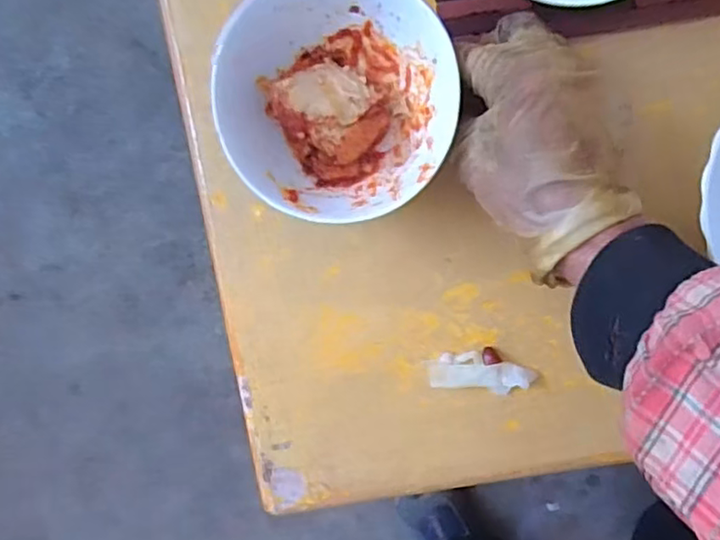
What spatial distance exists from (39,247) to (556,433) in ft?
2.410

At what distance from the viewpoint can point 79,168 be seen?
0.855 m

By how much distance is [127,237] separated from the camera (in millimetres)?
868

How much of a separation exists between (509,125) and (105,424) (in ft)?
2.531

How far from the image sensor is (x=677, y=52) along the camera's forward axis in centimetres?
32.4

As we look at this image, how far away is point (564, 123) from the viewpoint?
10.48 inches

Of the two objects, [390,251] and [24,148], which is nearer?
[390,251]

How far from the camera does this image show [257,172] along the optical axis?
31.0 centimetres

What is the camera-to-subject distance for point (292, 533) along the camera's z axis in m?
0.845

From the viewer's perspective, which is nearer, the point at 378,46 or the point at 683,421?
the point at 683,421

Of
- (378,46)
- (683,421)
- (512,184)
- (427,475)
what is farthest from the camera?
(427,475)

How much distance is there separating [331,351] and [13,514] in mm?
729

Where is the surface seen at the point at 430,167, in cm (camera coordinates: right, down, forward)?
(3.3, -4.7, 29.5)

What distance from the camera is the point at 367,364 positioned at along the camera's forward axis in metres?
0.358

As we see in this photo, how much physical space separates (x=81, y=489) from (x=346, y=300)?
26.93 inches

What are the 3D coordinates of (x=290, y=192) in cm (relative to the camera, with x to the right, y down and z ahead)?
(-3.2, -3.7, 31.2)

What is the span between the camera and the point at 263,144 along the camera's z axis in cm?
32.3

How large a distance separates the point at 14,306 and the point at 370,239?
68.7 cm

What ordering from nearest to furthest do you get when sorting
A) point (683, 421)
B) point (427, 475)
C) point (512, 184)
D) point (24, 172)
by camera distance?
1. point (683, 421)
2. point (512, 184)
3. point (427, 475)
4. point (24, 172)

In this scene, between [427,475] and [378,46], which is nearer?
[378,46]

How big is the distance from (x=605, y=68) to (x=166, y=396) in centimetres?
72.9

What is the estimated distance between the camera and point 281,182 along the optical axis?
0.316 meters

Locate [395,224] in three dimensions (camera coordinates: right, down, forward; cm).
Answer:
(2.0, -2.5, 35.2)
